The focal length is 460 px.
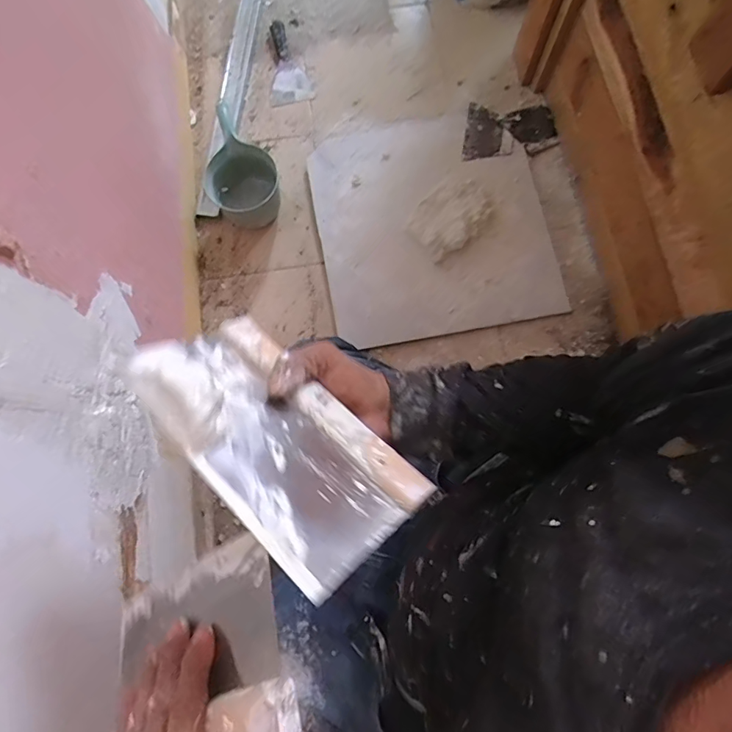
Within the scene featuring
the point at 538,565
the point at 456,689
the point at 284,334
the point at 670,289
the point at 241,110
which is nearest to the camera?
the point at 538,565

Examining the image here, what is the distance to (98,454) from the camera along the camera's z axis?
1.682ft

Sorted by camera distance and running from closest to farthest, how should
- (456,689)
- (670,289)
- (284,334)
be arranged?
1. (456,689)
2. (670,289)
3. (284,334)

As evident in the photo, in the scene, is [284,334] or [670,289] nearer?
[670,289]

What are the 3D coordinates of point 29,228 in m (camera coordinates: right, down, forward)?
(-0.341, -0.140, 0.463)

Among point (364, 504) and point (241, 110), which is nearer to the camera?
point (364, 504)

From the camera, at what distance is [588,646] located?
0.211m

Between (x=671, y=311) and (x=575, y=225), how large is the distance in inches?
12.01

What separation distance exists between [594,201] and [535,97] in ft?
0.932

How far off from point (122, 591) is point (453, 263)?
2.527 feet

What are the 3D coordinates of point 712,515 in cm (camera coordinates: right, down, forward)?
(15.2, 6.6, 20.1)

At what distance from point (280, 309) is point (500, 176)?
0.541m

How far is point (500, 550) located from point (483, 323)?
673 mm

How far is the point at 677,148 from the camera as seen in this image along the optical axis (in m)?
0.640

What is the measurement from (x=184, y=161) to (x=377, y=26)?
0.579m

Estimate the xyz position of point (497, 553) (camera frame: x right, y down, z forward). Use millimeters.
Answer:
(99, 142, 345)

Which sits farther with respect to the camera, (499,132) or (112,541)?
(499,132)

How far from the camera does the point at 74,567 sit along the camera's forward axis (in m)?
0.451

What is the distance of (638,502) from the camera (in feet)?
0.769

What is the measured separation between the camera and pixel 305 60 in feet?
3.558

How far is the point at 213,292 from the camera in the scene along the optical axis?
937mm

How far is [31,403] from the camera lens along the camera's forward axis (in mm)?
425

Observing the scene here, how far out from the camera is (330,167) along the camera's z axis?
0.990m
